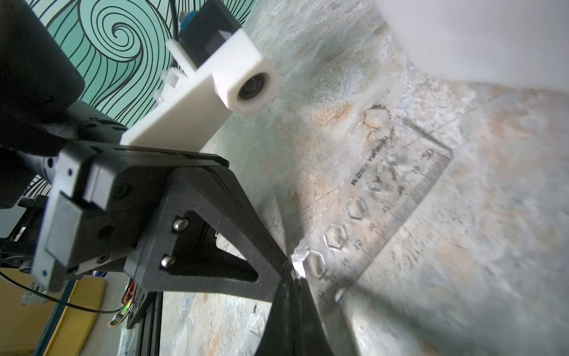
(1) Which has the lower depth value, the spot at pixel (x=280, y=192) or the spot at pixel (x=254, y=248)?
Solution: spot at pixel (x=254, y=248)
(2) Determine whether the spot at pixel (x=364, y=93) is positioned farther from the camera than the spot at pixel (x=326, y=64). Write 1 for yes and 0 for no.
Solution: 0
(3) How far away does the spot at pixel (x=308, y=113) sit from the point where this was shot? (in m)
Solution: 0.152
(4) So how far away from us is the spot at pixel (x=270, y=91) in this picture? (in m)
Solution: 0.121
